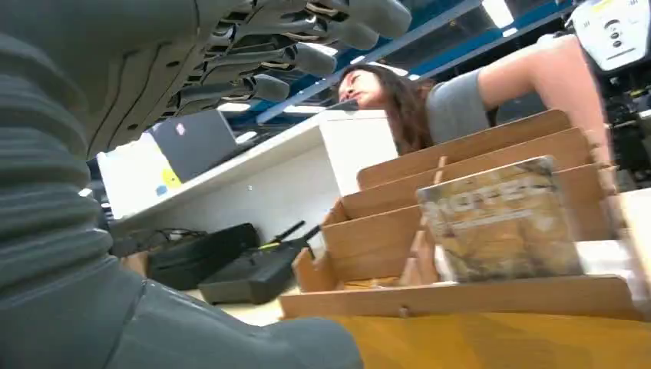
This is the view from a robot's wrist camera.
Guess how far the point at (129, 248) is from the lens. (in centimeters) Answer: 95.7cm
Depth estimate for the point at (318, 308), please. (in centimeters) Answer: 21.8cm
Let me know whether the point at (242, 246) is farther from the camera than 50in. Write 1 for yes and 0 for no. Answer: 0
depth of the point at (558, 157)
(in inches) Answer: 9.1in
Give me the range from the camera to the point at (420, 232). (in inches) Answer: 8.6in
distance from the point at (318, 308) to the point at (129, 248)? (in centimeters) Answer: 94.7cm
